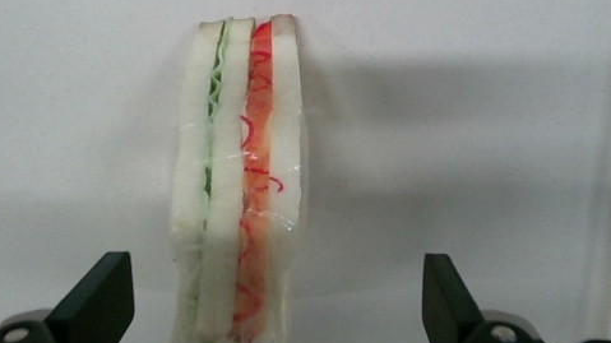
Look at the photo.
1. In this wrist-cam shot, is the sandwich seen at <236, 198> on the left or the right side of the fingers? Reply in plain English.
To bring the tool in line with the sandwich seen at <236, 198>, nudge it left.
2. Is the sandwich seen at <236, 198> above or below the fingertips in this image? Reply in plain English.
The sandwich seen at <236, 198> appears above the fingertips in the image.
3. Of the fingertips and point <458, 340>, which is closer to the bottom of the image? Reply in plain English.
Point <458, 340> is closer to the bottom edge than the fingertips.
